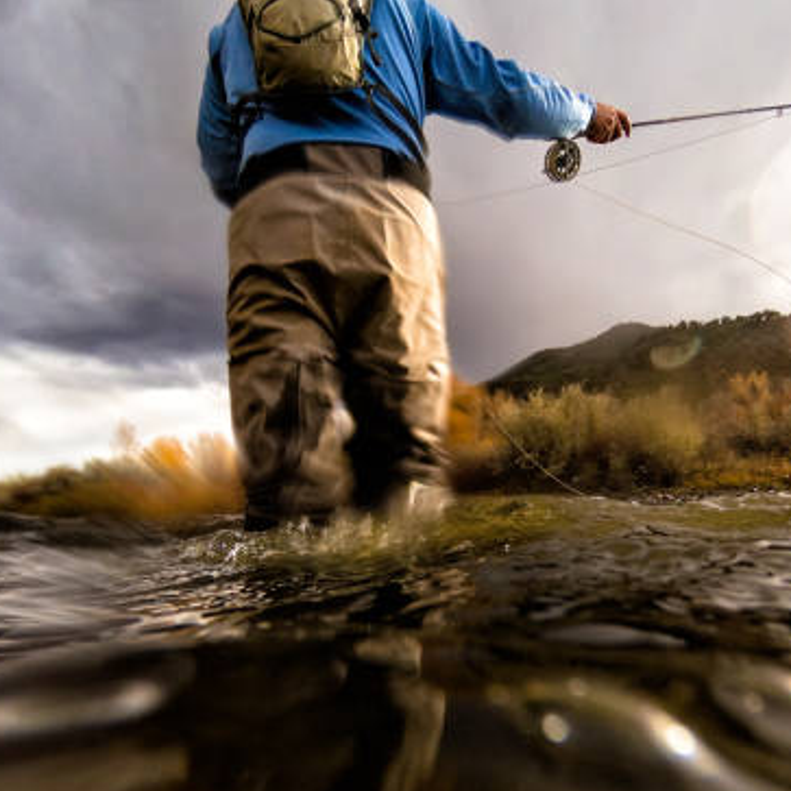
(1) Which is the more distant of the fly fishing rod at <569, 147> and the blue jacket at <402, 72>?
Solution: The fly fishing rod.
